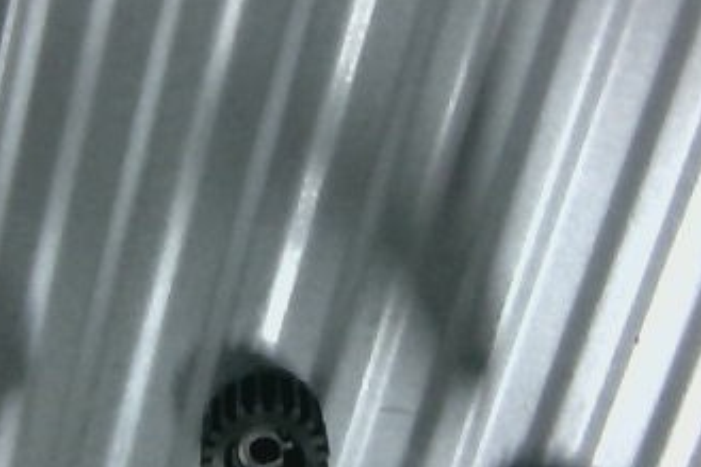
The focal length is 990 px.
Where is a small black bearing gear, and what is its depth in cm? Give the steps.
Location: (263, 438)
Endpoints: (201, 440), (327, 440)
Size in the image = 327 − 201 = 126 px
True size ≈ 2.1 cm
Distance = focal length × true size ÷ size in the image = 990 × 2.1 ÷ 126 = 16.5 cm
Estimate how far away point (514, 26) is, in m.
0.160
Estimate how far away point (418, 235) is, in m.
0.168
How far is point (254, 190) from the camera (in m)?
0.166
